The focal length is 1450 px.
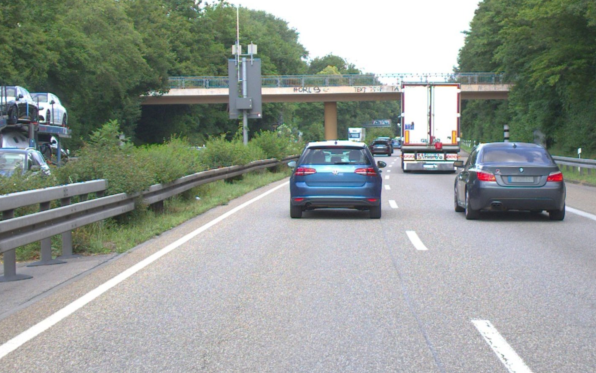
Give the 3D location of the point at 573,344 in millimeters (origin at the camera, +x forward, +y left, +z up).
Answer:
(11174, -2131, -1210)

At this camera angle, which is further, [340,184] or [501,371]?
[340,184]

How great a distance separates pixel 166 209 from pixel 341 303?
13.9 metres

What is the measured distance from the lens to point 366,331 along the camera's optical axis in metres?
11.9

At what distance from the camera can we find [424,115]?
6224 centimetres

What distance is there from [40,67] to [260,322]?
210ft

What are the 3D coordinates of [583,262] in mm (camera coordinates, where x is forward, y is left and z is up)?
(18504, -3668, -975)

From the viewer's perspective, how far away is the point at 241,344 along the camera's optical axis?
11.1 meters

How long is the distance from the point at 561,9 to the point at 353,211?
4164 centimetres

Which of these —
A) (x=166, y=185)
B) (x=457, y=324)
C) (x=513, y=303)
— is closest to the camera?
(x=457, y=324)

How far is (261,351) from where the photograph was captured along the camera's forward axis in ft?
35.3

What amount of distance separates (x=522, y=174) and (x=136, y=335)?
14.6 m

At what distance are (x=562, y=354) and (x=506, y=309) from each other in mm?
2826

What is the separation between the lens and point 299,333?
11704mm

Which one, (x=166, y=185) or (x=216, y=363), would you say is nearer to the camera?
(x=216, y=363)

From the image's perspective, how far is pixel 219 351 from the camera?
424 inches

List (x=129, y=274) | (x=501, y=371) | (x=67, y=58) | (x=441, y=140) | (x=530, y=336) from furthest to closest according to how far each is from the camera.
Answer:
1. (x=67, y=58)
2. (x=441, y=140)
3. (x=129, y=274)
4. (x=530, y=336)
5. (x=501, y=371)

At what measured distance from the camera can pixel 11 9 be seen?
228ft

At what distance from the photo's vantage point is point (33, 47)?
71.7 meters

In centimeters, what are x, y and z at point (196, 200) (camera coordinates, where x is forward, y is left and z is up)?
(3251, 227, -32)

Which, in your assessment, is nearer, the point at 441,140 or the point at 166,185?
the point at 166,185

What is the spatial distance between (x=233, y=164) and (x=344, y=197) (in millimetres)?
16866

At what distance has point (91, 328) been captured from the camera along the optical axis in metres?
12.1
